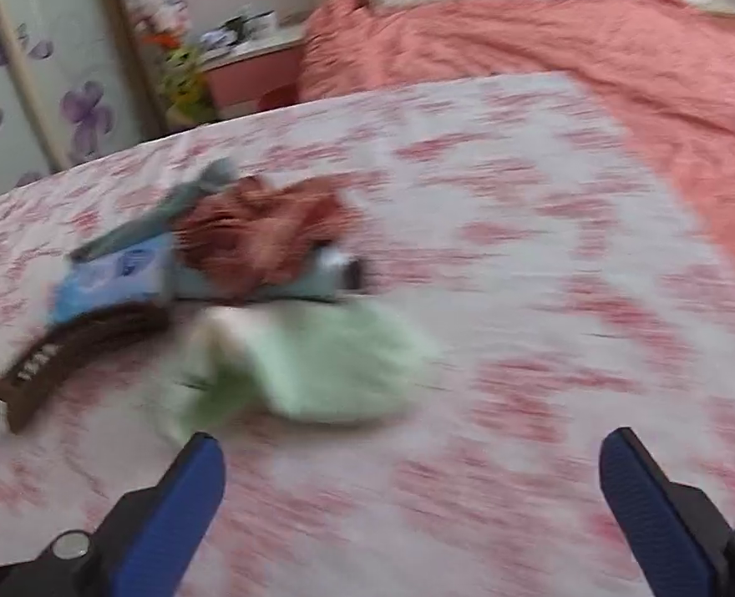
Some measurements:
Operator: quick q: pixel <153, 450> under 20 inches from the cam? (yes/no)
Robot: Yes.
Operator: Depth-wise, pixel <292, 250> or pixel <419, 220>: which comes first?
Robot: Pixel <292, 250>.
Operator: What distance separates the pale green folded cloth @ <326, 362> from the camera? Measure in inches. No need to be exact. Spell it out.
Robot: Eight inches.
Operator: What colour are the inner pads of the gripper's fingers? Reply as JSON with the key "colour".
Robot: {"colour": "blue"}
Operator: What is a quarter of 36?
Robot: It is nine
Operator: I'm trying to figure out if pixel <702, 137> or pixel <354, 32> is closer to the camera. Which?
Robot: Pixel <702, 137>.
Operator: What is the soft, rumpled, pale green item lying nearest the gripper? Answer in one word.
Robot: Cloth
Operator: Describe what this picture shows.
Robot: A two-fingered gripper is held over a patterned surface with a small pile of cloths and other items on it, in a room with a pink bed cover behind.
